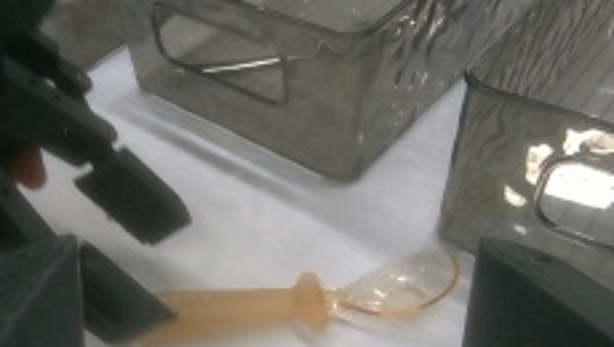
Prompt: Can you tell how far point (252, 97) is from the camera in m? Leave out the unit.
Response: 0.276

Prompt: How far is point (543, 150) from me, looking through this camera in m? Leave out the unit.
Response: 0.198

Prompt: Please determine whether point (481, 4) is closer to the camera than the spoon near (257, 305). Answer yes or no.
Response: No

